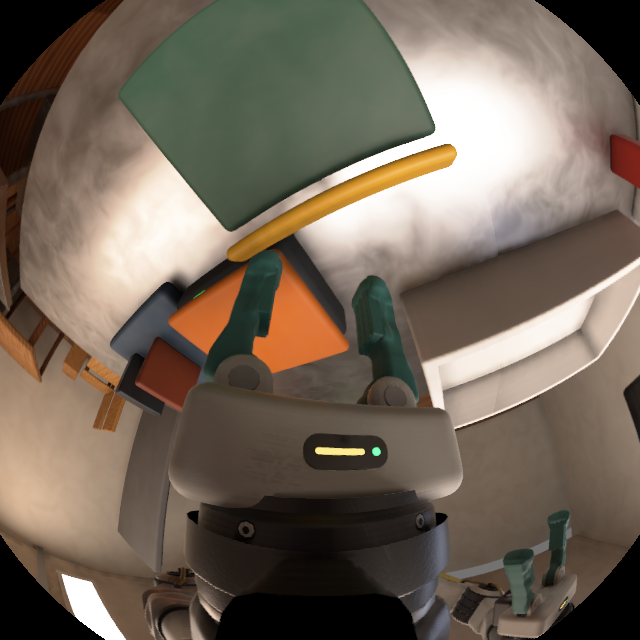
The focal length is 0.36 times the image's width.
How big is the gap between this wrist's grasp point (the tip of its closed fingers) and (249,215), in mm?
74

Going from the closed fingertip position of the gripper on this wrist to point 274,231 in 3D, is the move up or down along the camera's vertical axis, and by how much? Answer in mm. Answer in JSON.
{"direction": "up", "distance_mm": 29}

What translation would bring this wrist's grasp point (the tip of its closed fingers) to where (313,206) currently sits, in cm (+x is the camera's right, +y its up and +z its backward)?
(-0.3, 3.9, 1.0)

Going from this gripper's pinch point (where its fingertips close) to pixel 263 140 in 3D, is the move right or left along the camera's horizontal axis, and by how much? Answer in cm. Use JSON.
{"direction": "left", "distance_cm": 3.3}

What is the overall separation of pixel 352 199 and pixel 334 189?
0.039 ft

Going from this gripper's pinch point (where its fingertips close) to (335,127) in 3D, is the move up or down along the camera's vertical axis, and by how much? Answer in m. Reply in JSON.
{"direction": "up", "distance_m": 0.091}

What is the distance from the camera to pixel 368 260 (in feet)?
0.76

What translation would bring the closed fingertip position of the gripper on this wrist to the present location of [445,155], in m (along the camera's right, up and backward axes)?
(0.064, 0.063, 0.036)

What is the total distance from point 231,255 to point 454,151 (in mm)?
141

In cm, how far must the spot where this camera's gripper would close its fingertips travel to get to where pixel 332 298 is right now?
11.9

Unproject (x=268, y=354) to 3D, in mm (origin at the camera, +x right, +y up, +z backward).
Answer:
(-55, -37, -240)

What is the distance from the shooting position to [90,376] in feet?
5.03

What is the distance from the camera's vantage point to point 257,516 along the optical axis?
0.03 metres

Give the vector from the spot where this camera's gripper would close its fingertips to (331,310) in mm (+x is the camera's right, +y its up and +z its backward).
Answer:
(12, -11, -106)

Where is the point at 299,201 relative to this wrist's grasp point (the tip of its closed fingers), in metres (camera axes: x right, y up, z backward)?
(-0.018, 0.084, -0.064)

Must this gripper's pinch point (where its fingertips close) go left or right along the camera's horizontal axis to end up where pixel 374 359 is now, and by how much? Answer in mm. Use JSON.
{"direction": "right", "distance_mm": 24}

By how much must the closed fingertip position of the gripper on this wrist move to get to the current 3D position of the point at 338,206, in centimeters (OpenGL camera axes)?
(1.0, 4.1, 0.5)

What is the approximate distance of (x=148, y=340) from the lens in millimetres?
285

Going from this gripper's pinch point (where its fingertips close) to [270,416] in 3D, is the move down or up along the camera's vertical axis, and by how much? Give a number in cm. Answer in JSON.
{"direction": "down", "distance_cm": 4.0}
